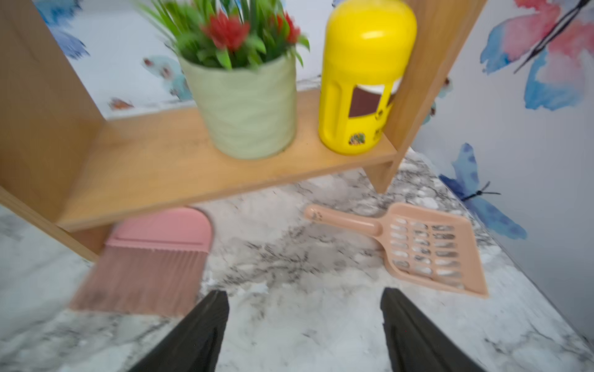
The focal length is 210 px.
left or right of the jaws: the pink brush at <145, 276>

left

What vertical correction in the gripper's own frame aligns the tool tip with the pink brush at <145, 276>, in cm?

It's 9.0 cm down.

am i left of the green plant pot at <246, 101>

no

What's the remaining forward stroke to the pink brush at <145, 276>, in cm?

9.0 cm in the pointing direction.

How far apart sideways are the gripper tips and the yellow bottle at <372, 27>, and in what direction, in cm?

Looks like 5.2 cm right.

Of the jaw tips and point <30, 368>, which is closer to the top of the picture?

The jaw tips are closer to the top edge than point <30, 368>.

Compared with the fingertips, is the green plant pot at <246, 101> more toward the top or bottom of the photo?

The green plant pot at <246, 101> is nearer the top of the photo than the fingertips.

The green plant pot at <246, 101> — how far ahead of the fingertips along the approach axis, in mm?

121 mm.

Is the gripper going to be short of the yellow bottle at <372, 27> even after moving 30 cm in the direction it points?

no

